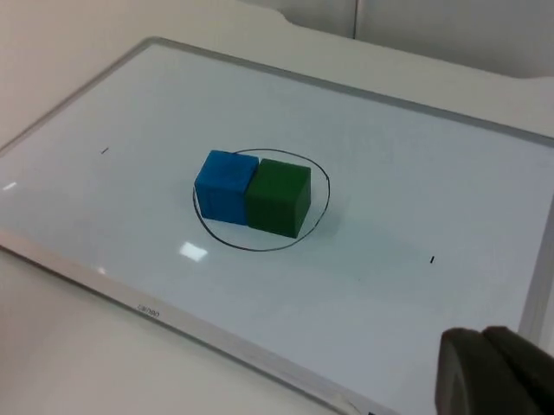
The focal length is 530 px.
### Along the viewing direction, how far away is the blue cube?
~48.1 cm.

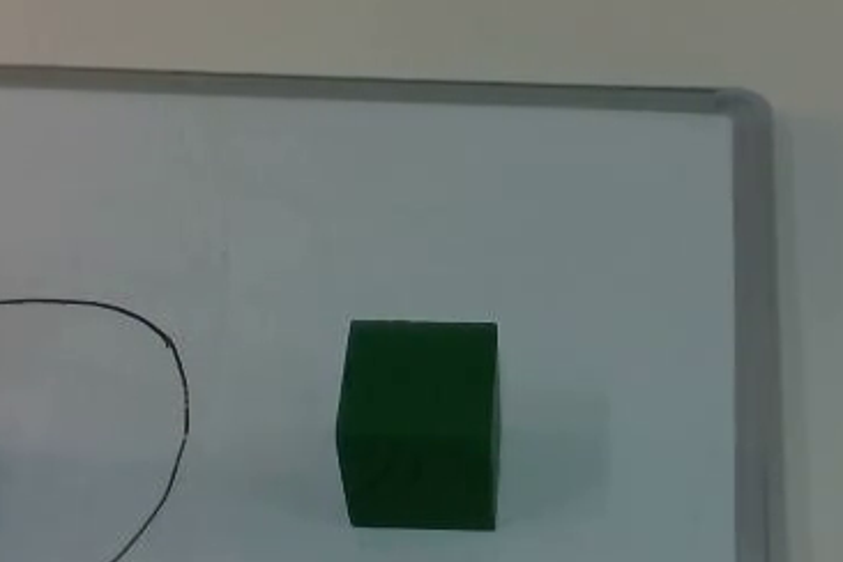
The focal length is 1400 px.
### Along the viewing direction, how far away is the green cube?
~42.9 cm.

